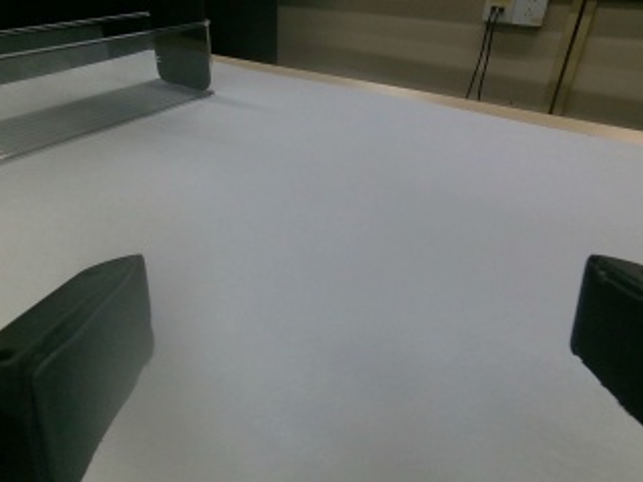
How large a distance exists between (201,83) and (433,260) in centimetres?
33.0

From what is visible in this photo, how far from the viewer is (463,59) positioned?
1.454m

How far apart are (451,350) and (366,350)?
36 mm

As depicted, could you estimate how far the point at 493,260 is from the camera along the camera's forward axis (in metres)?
0.236

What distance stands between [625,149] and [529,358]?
259 mm

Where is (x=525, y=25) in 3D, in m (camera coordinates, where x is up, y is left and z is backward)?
(0.655, -0.618, -1.315)

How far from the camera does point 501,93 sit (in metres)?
1.451

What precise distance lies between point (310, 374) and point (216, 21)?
4.155ft

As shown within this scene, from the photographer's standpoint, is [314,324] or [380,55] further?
[380,55]

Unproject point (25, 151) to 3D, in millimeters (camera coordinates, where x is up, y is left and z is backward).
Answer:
(71, 234, -341)

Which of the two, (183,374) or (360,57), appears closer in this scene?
(183,374)

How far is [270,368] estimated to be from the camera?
178 millimetres

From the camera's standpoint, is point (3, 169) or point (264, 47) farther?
point (264, 47)

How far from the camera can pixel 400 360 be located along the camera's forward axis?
0.595 ft

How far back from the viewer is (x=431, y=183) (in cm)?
30.7

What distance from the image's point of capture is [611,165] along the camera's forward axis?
326 mm

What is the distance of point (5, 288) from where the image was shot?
0.708 ft

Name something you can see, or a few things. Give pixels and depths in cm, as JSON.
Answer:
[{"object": "tray", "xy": [47, 91], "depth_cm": 33.6}]
